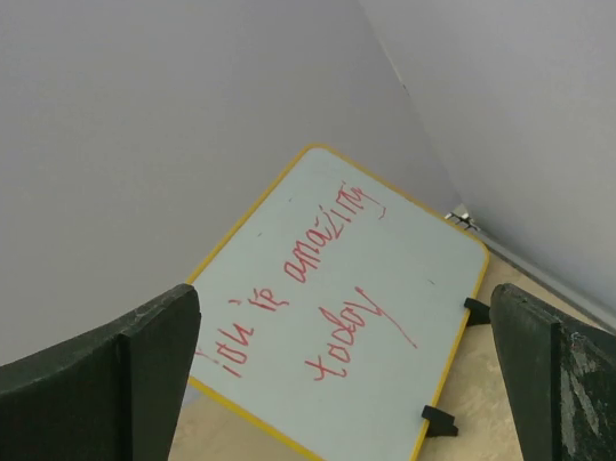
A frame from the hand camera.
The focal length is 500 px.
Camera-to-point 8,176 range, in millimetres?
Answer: 668 millimetres.
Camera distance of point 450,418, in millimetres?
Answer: 466 millimetres.
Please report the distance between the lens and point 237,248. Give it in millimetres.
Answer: 531 millimetres.
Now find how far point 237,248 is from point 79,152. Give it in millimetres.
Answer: 293 millimetres.
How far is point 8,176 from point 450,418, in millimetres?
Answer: 613 millimetres.
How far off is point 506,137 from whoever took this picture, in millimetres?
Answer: 506 millimetres.
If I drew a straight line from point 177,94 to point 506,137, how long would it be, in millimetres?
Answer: 423 millimetres.
